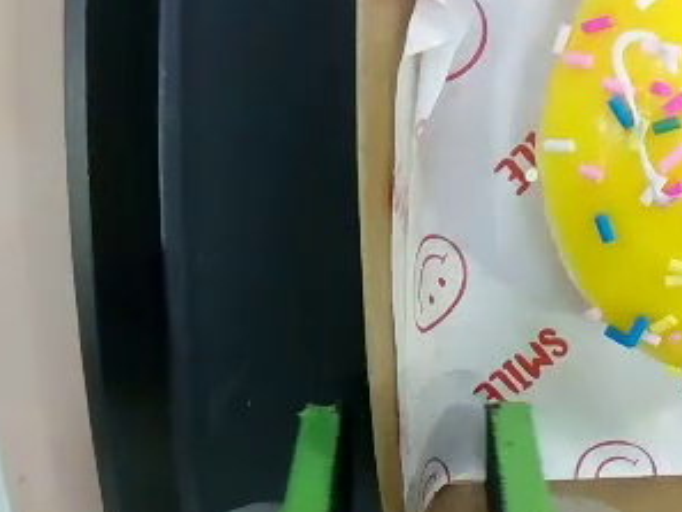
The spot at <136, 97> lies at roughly fifteen centimetres from the camera.
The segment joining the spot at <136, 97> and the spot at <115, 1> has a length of two centimetres.
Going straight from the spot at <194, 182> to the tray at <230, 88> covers two centimetres.
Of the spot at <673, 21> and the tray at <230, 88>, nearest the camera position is the spot at <673, 21>.
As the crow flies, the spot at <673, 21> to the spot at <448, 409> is nine centimetres.
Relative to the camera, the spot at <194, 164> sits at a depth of sixteen centimetres.
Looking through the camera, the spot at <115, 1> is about fourteen centimetres away.
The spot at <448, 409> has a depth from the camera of sixteen centimetres.
